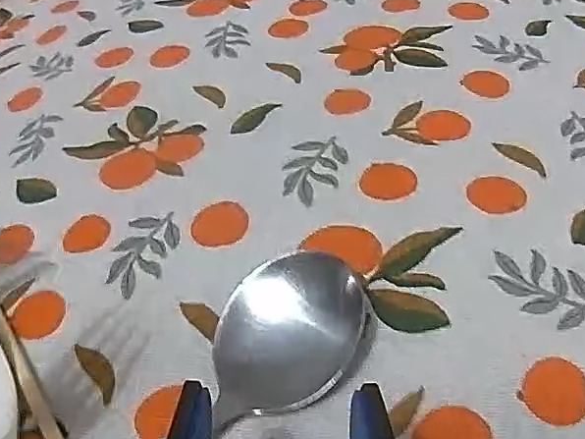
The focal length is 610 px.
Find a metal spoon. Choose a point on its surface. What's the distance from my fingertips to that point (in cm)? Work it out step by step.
Where the fingertips would meet: at (285, 421), depth ~ 12.9 cm
Metal spoon: at (292, 325), depth ~ 16.8 cm
Ahead = object depth - fingertip depth = 16.8 - 12.9 = 3.9 cm
Right of the fingertips ~ 0.2 cm
Down from the fingertips ~ -1.7 cm
Total distance = sqrt(ahead**2 + right**2 + down**2) = sqrt(3.9**2 + 0.2**2 + (-1.7)**2) = 4.3 cm
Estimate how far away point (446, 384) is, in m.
0.161
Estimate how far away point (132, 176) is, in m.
0.239
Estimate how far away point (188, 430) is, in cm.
10.3
